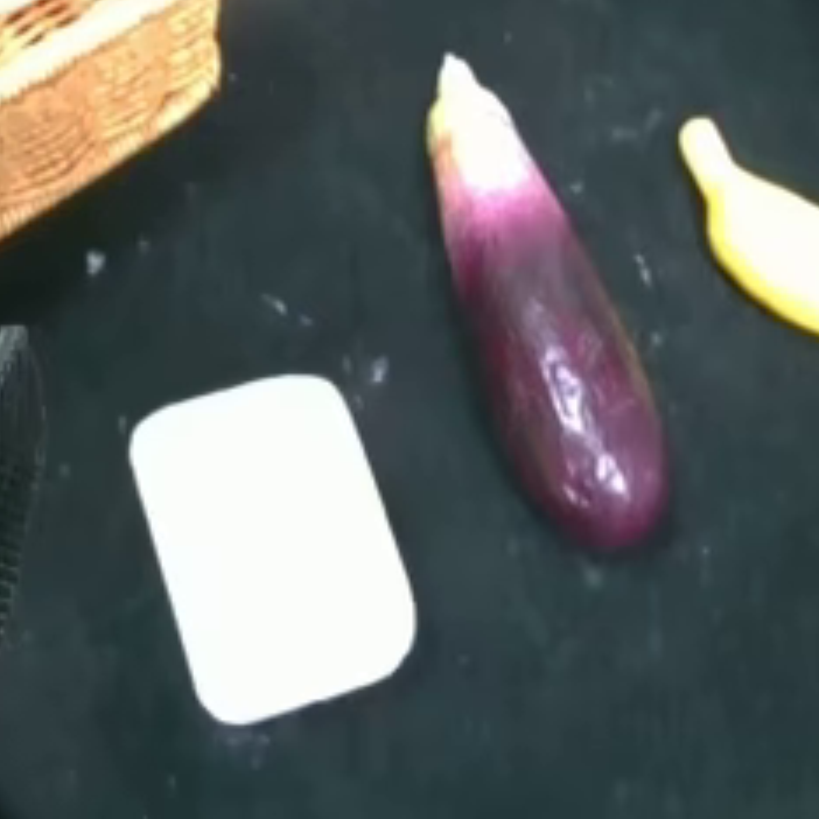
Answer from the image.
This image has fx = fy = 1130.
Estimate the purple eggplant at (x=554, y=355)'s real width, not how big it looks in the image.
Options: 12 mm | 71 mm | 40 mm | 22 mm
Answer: 40 mm
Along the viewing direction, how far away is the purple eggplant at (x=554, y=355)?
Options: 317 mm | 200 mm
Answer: 317 mm
